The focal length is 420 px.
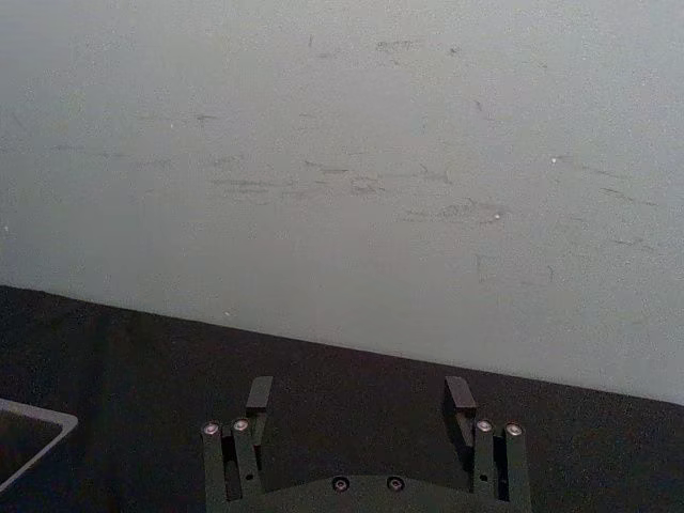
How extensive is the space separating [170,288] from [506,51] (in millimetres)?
403

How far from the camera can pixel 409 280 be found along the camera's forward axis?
1.333ft

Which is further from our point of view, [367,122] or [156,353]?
[156,353]

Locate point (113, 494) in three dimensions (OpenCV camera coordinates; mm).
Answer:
(-145, 153, 268)

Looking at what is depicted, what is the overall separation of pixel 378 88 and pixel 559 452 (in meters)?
0.327

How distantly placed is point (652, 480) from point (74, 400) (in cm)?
44.9

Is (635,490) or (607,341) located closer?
(635,490)

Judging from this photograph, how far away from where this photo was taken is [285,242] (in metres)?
0.422

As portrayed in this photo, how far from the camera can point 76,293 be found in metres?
0.507

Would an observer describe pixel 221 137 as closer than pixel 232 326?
Yes

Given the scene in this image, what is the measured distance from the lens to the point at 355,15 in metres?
0.340

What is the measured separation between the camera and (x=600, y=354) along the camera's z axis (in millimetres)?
391

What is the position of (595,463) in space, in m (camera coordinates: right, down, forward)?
(0.195, 0.158, 0.318)

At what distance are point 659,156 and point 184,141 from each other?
1.355 ft

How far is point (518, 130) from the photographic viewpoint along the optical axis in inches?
13.45

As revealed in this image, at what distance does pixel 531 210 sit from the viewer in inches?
14.19

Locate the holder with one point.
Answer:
(37, 436)

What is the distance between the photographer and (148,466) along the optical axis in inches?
11.32
